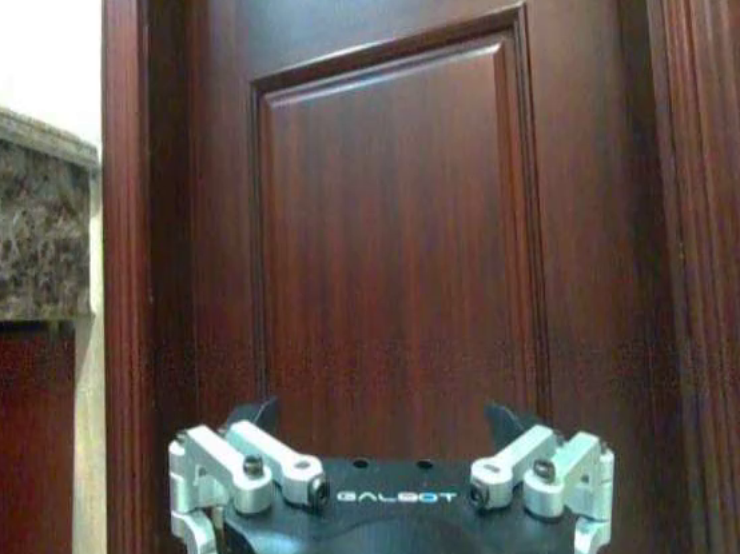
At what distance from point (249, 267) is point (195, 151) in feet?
0.64

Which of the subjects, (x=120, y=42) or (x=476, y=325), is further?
(x=120, y=42)

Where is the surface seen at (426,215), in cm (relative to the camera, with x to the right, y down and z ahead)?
(8.5, -7.0, 65.5)

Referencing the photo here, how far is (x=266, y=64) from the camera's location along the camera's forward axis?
2.435 ft

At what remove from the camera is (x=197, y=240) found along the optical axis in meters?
0.76

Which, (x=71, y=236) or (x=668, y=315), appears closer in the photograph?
(x=668, y=315)

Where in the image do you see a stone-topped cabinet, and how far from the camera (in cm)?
[8,248], 56.8 cm

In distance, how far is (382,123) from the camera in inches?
26.78

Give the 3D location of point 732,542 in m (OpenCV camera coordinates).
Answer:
(0.355, 0.195, 0.436)

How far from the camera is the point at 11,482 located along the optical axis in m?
0.61

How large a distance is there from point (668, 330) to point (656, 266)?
5.7cm

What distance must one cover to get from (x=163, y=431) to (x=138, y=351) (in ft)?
0.34

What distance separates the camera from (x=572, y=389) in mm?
586

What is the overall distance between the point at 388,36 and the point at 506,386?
437 mm

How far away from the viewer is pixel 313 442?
2.281 feet

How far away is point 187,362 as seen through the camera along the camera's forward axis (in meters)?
0.73

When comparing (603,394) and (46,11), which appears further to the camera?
(46,11)

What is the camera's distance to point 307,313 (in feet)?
2.32
